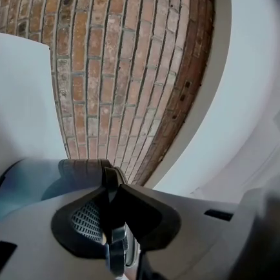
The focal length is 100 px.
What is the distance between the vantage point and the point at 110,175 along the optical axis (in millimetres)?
106

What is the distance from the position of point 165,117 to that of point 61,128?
554 millimetres

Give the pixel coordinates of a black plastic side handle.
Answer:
[86, 167]

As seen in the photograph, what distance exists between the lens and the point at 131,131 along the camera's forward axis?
53.5cm

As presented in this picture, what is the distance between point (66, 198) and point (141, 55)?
1.543 ft

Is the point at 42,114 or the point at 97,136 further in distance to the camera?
the point at 97,136

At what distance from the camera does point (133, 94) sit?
0.413 m

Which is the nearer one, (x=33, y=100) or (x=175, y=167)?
(x=33, y=100)

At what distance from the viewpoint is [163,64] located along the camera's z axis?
1.225ft

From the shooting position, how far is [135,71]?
13.91 inches

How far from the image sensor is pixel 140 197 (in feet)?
0.258

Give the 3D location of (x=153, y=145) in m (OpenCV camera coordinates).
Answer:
(0.090, 0.037, 0.681)

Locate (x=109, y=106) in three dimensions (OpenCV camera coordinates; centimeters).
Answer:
(-13.1, -15.1, 40.1)

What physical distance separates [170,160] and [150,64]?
0.586 m

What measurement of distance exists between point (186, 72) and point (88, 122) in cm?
54.9

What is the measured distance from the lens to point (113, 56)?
0.286 metres

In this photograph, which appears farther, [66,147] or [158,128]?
[158,128]

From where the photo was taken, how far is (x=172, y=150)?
2.261 feet
